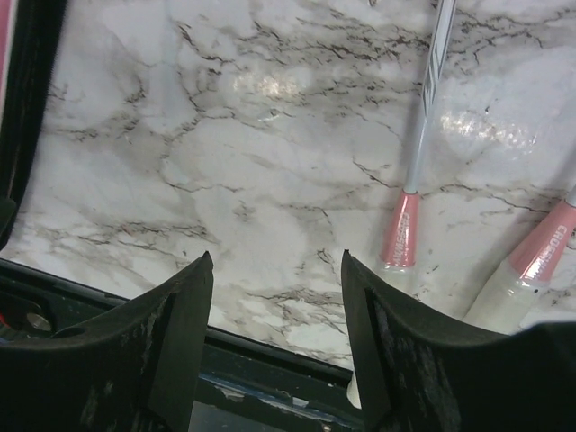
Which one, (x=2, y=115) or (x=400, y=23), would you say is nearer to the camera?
(x=400, y=23)

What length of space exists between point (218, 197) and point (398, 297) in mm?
159

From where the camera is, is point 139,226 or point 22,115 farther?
point 139,226

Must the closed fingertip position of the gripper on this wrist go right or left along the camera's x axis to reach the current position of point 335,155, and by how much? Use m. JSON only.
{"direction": "right", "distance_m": 0.031}

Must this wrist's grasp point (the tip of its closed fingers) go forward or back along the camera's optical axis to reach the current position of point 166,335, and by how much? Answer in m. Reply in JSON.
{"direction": "back", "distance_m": 0.057}

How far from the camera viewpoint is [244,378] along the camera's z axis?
368mm

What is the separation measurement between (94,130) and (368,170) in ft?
0.575

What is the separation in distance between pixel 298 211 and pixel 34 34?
0.570 ft

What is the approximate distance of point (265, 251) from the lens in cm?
25.1

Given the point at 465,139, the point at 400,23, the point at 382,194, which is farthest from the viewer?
the point at 382,194

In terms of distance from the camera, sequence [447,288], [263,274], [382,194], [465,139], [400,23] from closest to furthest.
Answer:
[400,23], [465,139], [382,194], [447,288], [263,274]

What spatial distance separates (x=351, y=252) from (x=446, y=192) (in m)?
0.071

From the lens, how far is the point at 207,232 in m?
0.255

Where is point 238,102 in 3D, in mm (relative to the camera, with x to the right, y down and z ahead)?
(-28, -62, 190)

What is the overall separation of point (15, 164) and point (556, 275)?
359 millimetres

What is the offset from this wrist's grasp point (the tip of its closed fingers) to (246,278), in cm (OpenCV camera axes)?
(-2.8, 2.7, 12.4)

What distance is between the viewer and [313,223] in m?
0.226

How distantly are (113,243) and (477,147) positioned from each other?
0.270 meters

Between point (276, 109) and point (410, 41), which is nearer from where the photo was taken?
point (410, 41)

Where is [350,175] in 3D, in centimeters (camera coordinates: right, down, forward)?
(3.4, -2.4, 19.9)

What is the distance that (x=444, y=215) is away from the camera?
199 millimetres

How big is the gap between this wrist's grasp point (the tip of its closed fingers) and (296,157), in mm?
76

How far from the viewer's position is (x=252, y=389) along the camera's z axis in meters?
0.375

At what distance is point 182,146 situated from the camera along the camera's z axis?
0.216 m

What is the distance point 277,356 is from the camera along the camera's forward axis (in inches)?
13.01

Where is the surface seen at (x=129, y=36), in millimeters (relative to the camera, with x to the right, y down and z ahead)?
(-85, -95, 184)

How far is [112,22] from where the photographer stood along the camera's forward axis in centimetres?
18.2
